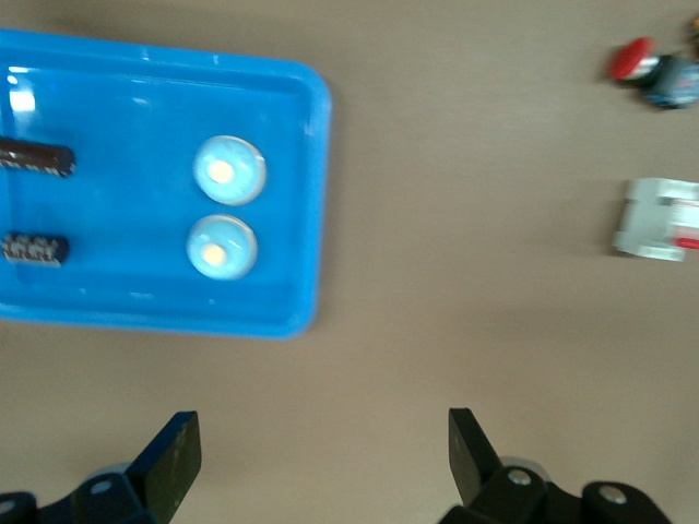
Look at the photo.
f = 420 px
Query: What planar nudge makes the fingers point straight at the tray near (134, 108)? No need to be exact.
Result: 193 mm left and 179 mm up should do it.
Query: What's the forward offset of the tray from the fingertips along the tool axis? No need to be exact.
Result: 258 mm along the approach axis.
